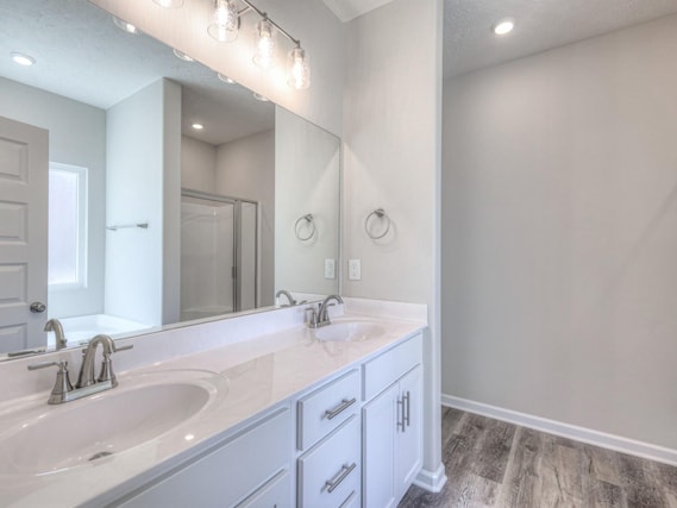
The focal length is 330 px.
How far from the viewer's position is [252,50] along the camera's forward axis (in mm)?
1428

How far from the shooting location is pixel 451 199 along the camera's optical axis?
259cm

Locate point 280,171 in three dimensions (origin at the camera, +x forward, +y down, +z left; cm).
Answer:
(169, -42, 30)

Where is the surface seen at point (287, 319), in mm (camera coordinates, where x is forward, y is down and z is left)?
(1615, 323, 255)

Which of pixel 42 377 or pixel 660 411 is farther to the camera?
pixel 660 411

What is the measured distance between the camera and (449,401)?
2.60 m

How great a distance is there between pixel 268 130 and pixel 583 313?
222 cm

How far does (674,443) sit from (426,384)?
4.94 feet

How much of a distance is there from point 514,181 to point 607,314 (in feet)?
3.37

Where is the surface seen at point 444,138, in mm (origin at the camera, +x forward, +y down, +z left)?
(2627, -919, -839)

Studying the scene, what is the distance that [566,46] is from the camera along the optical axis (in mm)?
2187

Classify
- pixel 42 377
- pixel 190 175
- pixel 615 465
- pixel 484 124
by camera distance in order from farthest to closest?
pixel 484 124 → pixel 615 465 → pixel 190 175 → pixel 42 377

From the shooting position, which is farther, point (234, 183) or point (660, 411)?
point (660, 411)

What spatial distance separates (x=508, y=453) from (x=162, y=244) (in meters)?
2.22

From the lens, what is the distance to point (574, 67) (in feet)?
7.11

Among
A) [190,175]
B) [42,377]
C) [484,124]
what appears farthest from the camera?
[484,124]

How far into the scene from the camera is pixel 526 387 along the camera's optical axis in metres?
2.31

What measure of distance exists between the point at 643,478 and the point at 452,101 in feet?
8.64

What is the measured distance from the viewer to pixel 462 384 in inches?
100

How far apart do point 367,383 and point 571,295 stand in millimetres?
1723

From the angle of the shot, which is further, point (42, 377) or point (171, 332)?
point (171, 332)

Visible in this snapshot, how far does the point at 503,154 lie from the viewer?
238cm

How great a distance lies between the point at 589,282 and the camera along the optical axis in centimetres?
212
